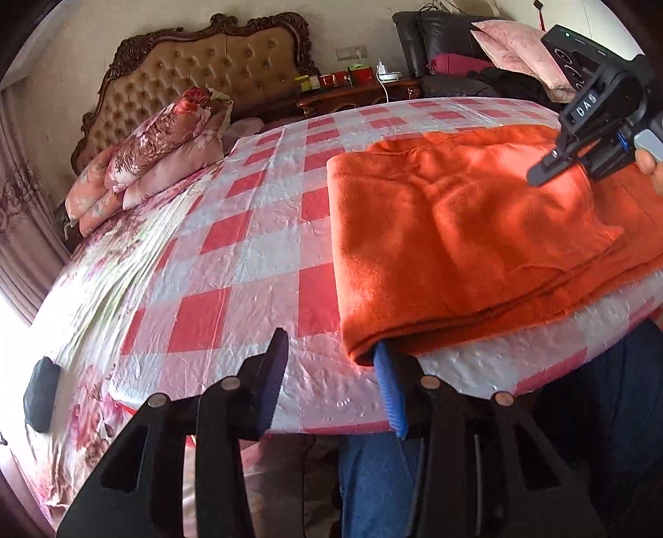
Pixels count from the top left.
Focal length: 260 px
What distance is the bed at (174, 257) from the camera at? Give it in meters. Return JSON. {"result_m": 0.260}
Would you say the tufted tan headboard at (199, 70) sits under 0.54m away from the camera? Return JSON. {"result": false}
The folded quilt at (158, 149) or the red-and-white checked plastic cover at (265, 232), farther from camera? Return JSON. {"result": "folded quilt"}
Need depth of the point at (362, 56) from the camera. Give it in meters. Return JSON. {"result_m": 1.093}
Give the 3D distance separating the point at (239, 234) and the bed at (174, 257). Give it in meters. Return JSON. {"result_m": 0.093}
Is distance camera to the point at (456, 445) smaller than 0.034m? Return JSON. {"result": false}
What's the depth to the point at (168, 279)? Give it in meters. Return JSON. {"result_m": 0.231}
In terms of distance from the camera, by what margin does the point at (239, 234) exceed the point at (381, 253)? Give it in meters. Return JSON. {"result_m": 0.098}
